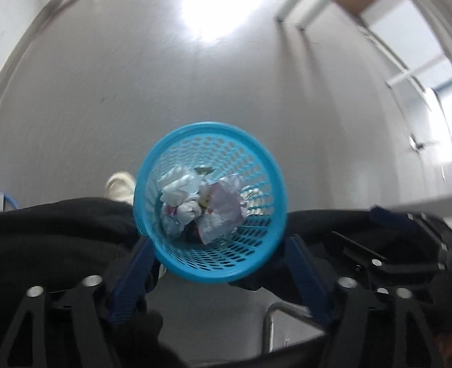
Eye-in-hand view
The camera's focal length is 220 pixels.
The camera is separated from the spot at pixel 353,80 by 41.5 in.
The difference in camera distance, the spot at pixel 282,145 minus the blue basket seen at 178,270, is 16.9 in.
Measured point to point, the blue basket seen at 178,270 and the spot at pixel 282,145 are 22.6 in apart.
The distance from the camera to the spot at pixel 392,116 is 46.9 in.
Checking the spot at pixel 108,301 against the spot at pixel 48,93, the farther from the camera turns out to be the spot at pixel 48,93.
